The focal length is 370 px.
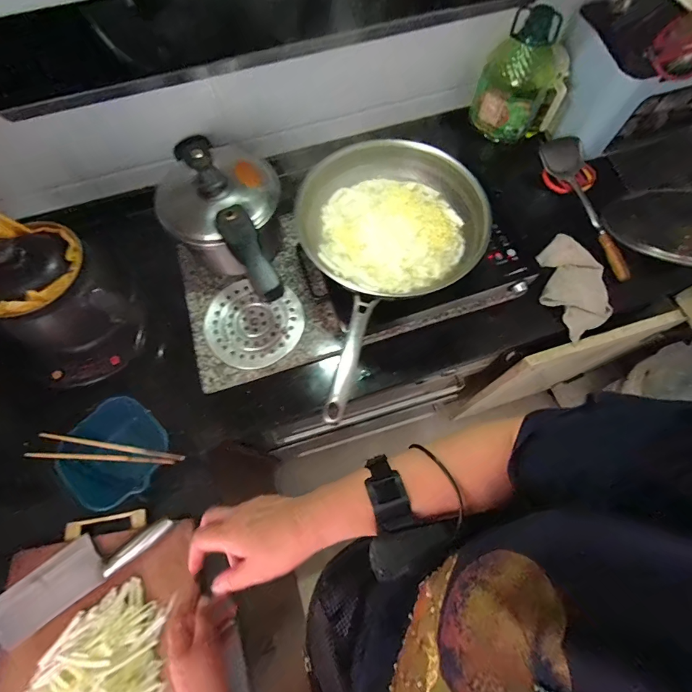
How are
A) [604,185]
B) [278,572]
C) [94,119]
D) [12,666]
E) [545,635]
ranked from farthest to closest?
1. [604,185]
2. [94,119]
3. [12,666]
4. [278,572]
5. [545,635]

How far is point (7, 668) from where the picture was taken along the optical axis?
535 millimetres

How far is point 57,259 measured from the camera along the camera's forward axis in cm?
58.0

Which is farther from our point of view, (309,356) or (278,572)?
(309,356)

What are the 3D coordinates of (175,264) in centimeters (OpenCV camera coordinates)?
(-35.4, -17.0, 76.6)

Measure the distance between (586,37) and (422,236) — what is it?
55.4 centimetres

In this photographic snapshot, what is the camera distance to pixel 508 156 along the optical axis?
0.900 m

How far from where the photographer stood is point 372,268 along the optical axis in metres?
0.655

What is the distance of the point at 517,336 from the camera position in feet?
2.700

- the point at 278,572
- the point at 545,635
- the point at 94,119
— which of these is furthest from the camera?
the point at 94,119

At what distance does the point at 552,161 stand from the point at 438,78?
0.324m

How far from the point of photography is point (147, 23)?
618mm

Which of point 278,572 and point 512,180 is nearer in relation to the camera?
point 278,572

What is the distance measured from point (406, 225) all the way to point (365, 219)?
76 millimetres

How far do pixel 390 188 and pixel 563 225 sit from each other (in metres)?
0.449

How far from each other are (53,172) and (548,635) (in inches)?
36.85

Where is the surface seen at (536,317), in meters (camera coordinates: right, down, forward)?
(0.392, -0.061, 0.778)

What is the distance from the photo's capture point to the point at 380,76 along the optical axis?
822 mm

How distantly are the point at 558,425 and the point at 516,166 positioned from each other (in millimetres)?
801

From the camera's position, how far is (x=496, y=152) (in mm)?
909

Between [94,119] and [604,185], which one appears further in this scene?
[604,185]

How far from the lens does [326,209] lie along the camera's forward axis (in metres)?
0.702

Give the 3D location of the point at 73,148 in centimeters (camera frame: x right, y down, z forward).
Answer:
(-50.0, -36.3, 66.7)
